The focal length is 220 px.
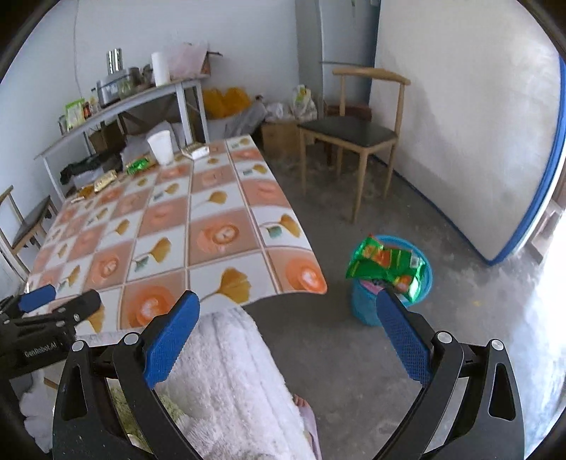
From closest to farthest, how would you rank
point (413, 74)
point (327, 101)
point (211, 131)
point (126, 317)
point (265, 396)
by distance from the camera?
point (126, 317) < point (265, 396) < point (413, 74) < point (327, 101) < point (211, 131)

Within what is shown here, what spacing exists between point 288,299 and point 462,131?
117.7 centimetres

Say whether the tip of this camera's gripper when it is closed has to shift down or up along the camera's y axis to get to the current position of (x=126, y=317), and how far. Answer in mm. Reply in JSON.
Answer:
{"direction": "down", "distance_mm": 50}

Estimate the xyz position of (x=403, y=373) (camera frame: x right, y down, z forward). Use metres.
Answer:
(0.352, 0.436, 0.506)

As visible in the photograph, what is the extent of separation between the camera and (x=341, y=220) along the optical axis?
1.047 m

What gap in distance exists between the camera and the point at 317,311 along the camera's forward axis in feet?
2.301

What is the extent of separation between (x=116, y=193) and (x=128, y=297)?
0.376 metres

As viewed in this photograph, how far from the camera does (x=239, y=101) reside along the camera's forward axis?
1558mm

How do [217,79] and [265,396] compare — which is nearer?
[265,396]

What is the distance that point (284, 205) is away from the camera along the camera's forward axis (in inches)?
12.40

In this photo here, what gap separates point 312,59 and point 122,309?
2.019 m

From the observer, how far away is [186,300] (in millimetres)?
92

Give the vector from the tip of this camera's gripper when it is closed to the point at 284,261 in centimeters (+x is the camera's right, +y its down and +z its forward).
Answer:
(-0.7, -0.8, 9.0)

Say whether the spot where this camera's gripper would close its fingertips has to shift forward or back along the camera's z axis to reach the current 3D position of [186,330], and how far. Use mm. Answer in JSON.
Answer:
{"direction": "back", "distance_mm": 42}

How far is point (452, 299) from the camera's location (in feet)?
2.227

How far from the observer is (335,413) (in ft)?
1.450

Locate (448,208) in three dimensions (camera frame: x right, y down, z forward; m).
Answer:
(0.912, -0.144, 1.007)

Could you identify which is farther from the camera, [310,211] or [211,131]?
[211,131]

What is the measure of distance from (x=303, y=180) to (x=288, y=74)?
4.709ft

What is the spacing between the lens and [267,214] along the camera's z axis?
28.4cm

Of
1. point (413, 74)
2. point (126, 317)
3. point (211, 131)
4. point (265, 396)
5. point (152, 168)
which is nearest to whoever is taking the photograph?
point (126, 317)

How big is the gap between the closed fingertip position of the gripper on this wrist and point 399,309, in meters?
0.066

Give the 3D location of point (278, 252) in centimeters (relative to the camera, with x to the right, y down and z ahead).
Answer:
(-1.2, 2.0, 22.9)

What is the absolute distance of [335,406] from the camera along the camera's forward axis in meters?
0.459

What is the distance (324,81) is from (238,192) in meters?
1.604

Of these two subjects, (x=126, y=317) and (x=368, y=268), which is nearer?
(x=126, y=317)

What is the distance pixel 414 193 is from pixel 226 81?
6.218 ft
